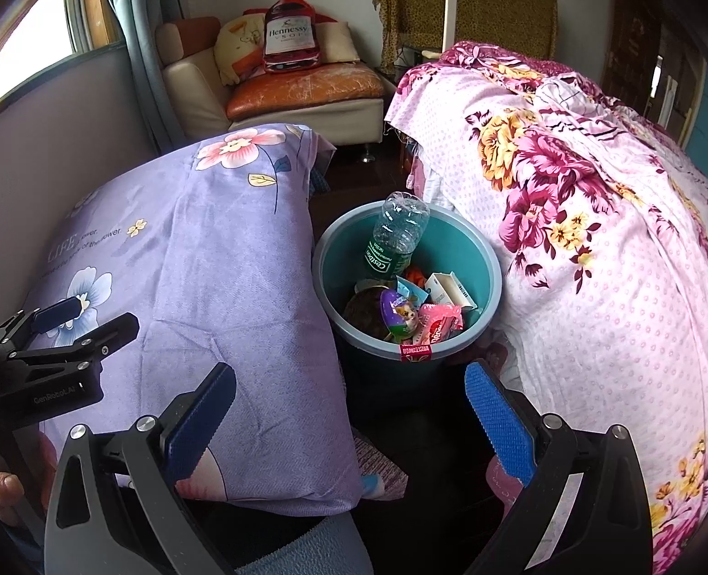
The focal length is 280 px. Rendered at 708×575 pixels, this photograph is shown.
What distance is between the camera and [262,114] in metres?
0.891

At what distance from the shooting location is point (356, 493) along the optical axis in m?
0.173

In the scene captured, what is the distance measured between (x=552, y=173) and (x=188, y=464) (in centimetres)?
39.2

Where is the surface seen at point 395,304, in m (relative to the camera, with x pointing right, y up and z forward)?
(0.053, -0.022, 0.358)

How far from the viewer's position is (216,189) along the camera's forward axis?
0.340 m

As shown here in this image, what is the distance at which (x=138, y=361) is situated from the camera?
0.677 feet

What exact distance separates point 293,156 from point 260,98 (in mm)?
718

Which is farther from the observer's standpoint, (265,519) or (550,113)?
(550,113)

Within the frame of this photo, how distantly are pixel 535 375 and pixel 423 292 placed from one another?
21.3 cm

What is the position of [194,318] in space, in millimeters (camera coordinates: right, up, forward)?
(-150, -29, 232)

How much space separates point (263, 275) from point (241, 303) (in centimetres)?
3.4

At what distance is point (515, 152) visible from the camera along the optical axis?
292 mm

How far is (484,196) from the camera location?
0.377 meters

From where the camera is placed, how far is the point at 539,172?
10.33 inches

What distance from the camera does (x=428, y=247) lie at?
1.404 feet

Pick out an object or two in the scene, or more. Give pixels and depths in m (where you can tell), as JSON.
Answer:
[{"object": "curtain", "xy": [135, 73]}, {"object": "teal bucket", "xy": [484, 269], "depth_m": 0.339}, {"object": "cream sofa", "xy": [282, 96], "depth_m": 0.863}, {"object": "purple wrapper", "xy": [400, 310], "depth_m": 0.353}, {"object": "white carton", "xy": [448, 288], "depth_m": 0.377}, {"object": "pink floral bedspread", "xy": [605, 264]}]

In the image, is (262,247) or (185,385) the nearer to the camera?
(185,385)

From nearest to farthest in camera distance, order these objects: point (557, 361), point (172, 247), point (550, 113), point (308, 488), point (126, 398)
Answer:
point (308, 488) → point (126, 398) → point (557, 361) → point (172, 247) → point (550, 113)
